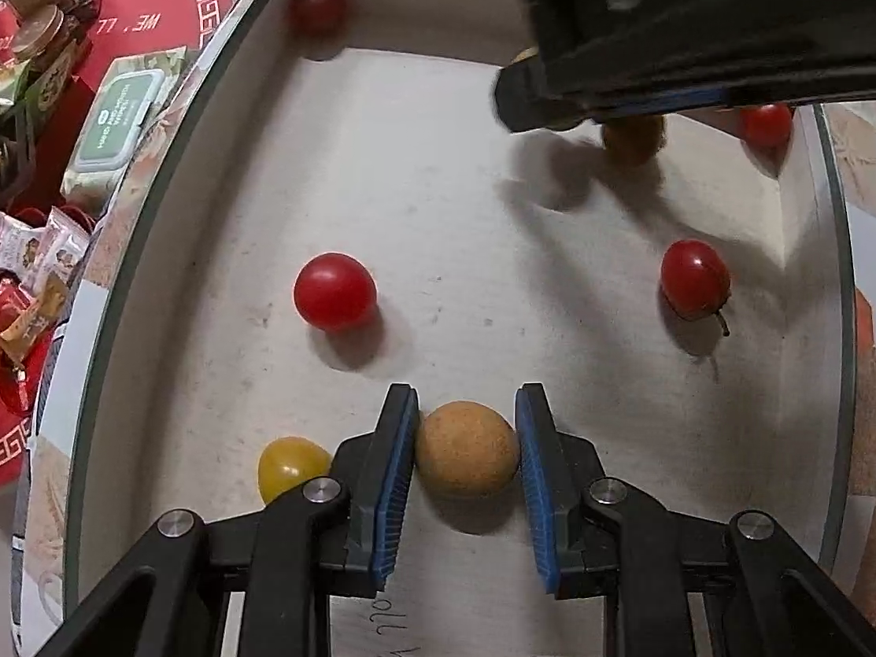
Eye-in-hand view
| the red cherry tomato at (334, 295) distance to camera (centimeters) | 12.0 |
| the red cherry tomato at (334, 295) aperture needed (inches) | 0.8 |
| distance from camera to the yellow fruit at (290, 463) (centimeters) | 10.6 |
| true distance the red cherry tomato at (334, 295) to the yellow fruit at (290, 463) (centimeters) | 4.4 |
